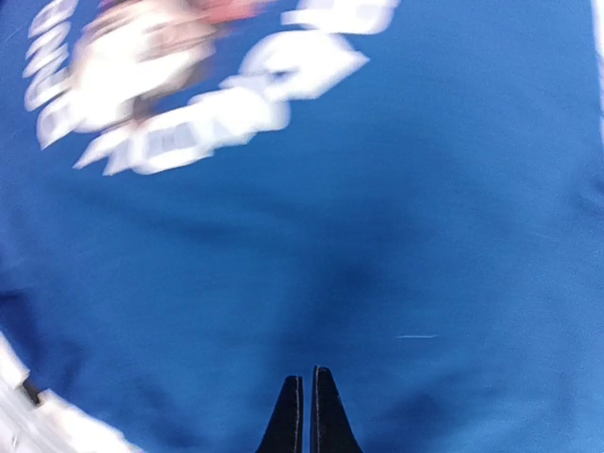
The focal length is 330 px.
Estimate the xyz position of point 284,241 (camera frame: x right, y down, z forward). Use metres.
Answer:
(-0.004, 0.006, 0.127)

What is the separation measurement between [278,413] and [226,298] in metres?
0.065

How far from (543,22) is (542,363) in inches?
6.37

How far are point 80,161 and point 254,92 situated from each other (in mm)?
99

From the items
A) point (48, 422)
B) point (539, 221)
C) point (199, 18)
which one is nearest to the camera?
point (539, 221)

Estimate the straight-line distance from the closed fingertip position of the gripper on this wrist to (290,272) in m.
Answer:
0.047

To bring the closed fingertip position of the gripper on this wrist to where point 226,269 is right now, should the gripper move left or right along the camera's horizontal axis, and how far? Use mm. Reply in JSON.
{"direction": "left", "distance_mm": 29}

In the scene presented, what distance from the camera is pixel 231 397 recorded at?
126 millimetres

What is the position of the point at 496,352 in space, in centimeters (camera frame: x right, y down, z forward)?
(8.7, 5.5, 11.4)

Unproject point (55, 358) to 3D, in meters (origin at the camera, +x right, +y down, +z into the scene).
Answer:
(-0.139, 0.078, 0.143)

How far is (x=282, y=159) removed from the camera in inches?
4.97

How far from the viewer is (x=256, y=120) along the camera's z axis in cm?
12.9

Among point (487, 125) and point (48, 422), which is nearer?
point (487, 125)

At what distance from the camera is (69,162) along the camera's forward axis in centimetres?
14.5

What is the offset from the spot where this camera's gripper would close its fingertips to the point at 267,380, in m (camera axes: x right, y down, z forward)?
(-0.012, 0.013, 0.030)

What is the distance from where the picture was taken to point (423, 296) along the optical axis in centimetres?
11.9

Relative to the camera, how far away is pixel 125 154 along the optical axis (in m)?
0.139

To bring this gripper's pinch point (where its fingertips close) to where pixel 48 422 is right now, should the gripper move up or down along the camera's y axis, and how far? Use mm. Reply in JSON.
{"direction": "down", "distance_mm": 96}

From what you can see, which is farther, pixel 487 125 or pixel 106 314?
pixel 106 314

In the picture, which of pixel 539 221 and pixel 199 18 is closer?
pixel 539 221

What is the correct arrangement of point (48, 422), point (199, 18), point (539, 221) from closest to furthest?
point (539, 221)
point (199, 18)
point (48, 422)

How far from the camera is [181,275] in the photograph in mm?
132

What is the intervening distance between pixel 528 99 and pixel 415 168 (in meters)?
0.065

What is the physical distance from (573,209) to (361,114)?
0.105 meters

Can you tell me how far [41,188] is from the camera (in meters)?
0.149

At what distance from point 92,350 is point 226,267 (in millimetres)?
94

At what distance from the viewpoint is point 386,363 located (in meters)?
0.120
